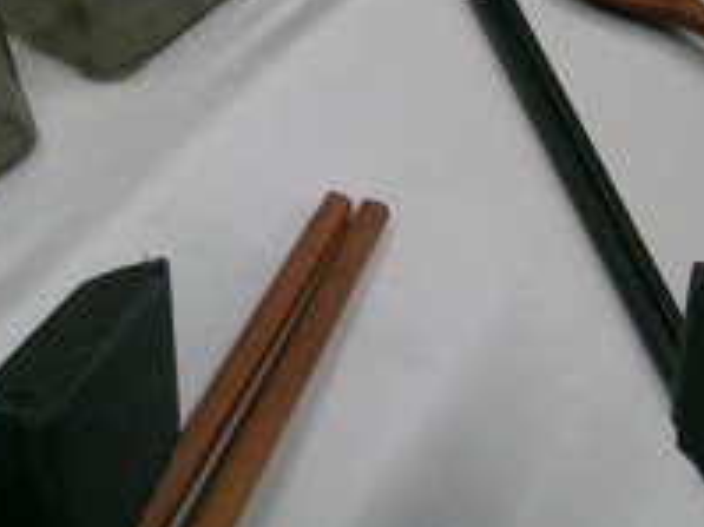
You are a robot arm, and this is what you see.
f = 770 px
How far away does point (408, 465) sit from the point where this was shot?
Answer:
16.0cm
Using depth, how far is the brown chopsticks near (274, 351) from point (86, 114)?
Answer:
9.6cm
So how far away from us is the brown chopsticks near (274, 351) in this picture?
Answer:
17.1cm
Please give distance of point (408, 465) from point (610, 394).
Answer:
5.0cm
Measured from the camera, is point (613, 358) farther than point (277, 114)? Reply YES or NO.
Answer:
NO
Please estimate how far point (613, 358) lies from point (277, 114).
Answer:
11.4cm
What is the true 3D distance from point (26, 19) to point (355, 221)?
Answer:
11.6cm
